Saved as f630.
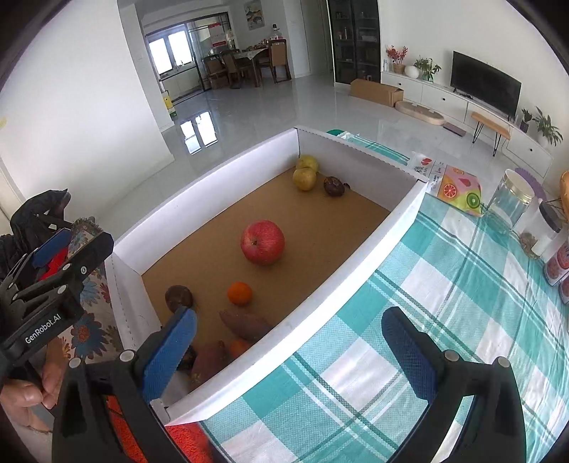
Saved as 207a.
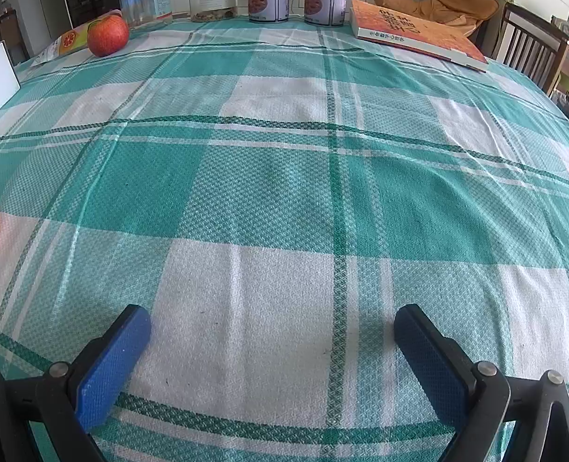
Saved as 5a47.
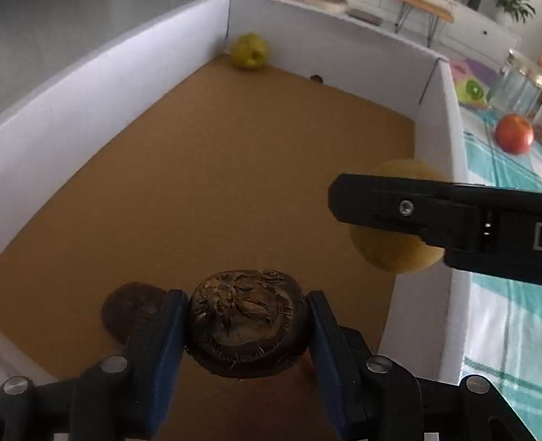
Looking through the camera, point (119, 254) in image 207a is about 124 millimetres away.
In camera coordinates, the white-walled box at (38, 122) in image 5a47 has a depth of 203 millimetres.
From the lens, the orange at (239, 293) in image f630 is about 304 millimetres away.
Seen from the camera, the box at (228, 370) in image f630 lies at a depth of 174 millimetres.
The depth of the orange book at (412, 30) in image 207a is 305 millimetres.
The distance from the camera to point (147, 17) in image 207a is 345 millimetres.
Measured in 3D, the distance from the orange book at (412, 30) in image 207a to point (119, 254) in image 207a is 435 millimetres.
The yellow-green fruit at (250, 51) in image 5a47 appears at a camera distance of 395 millimetres.
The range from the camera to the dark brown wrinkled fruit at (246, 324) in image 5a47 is 99 millimetres.
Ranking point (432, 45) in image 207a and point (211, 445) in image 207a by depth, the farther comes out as point (432, 45) in image 207a.
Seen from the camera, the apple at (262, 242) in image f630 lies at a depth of 316 millimetres.
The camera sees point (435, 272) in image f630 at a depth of 305 millimetres.
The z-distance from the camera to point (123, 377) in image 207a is 76 millimetres.
